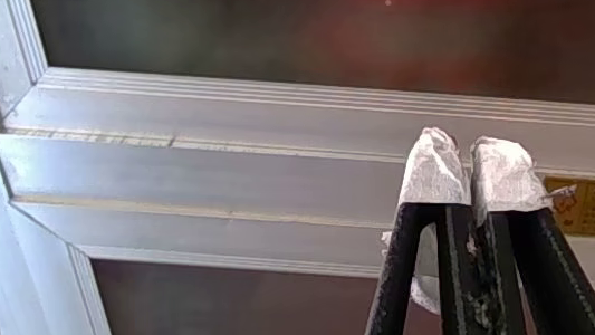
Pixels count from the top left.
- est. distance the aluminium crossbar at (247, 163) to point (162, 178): 4.3cm
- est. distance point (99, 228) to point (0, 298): 9.4cm
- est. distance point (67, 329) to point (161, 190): 12.6cm
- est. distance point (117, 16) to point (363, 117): 11.6cm
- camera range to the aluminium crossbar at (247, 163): 34.6cm
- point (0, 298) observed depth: 43.0cm
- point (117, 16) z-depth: 32.9cm
